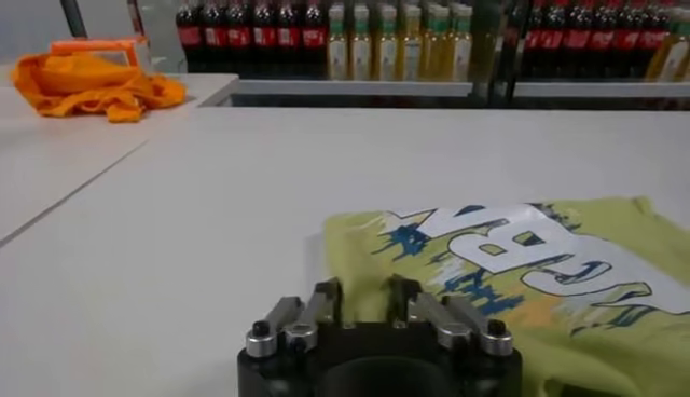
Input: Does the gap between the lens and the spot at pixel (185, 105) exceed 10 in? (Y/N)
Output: Y
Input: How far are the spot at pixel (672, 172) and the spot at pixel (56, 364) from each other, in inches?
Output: Roughly 22.5 in in a straight line.
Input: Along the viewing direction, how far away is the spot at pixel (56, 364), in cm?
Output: Somewhere near 18.3 cm.
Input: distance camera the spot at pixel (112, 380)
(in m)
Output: I'd estimate 0.175 m.
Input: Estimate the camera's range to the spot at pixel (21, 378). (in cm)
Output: Estimated at 17.7 cm.
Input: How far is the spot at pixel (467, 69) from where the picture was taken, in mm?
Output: About 1040 mm from the camera.
